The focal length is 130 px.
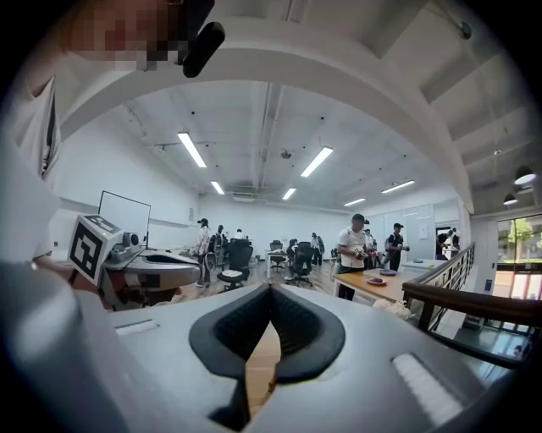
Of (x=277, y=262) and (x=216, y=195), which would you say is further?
(x=216, y=195)

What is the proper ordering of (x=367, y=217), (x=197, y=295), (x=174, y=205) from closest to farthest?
(x=197, y=295)
(x=174, y=205)
(x=367, y=217)

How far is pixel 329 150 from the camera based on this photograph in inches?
80.57

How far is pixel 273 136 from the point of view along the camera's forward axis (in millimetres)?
2832

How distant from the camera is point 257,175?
14.519 feet

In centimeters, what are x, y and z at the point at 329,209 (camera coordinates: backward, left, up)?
(-569.2, -274.7, 47.4)

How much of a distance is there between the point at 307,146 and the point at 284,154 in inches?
49.48

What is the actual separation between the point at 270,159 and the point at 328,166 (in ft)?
6.433

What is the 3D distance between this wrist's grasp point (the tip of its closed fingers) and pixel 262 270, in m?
4.733

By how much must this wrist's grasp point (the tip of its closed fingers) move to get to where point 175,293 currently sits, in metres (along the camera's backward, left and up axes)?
(-0.060, 0.149, -0.069)

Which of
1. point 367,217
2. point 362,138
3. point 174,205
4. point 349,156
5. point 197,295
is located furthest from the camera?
point 367,217

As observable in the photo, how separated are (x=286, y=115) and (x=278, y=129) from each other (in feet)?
1.444

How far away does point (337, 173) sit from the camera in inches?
172.08

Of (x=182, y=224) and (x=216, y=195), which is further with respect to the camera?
(x=216, y=195)

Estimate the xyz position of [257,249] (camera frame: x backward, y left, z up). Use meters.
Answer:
(-5.669, 0.603, -1.380)

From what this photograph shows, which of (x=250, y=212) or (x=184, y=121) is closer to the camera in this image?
(x=184, y=121)

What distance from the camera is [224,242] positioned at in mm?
4748

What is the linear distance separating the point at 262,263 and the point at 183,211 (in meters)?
3.992

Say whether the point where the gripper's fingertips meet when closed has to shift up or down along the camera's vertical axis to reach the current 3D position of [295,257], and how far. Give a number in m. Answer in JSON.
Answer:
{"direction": "down", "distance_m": 0.901}

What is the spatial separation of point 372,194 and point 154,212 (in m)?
8.297

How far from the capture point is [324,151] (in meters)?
2.100

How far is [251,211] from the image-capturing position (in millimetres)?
5736

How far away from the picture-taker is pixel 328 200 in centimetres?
578.3

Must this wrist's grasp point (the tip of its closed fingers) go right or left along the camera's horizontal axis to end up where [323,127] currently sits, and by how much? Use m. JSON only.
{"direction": "right", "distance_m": 1.212}

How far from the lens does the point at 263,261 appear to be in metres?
5.831

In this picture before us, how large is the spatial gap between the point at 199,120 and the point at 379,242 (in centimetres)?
695.9

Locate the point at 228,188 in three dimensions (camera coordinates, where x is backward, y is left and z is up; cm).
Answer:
(-552.1, 189.7, 140.8)
